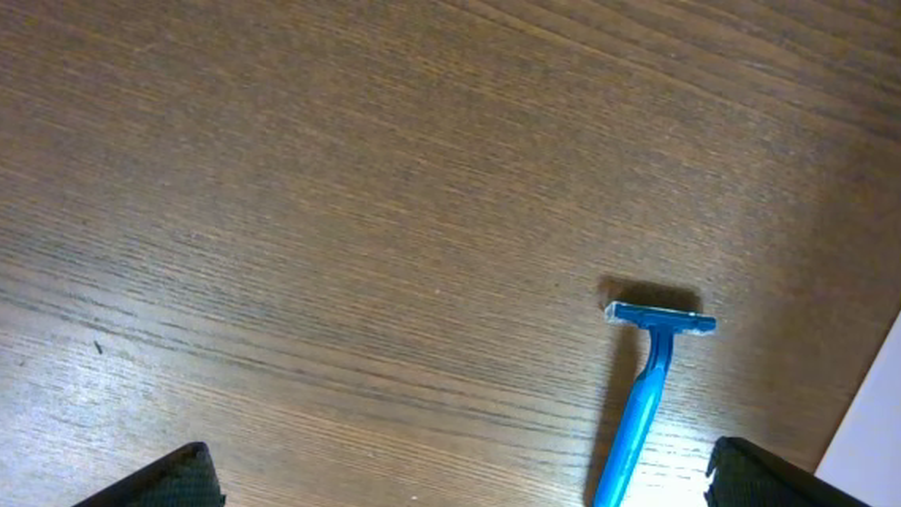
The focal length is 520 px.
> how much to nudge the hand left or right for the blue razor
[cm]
7.8 cm right
